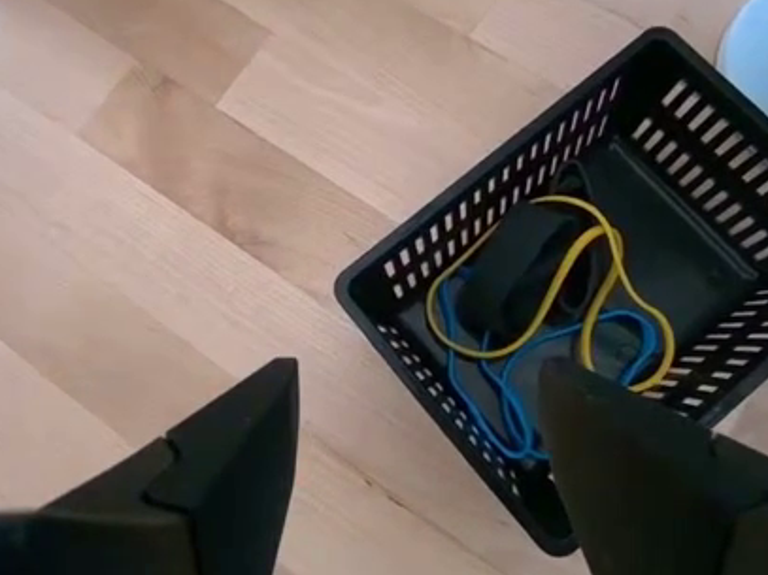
[request] What is the lateral distance, with direction, from the gripper tips to the small black basket at pixel 759,247?
[reply] Right by 5.6 inches
[request] How far is the small black basket at pixel 759,247 in front of your fingers, counting only the gripper's forward direction?
[reply] About 5.3 inches
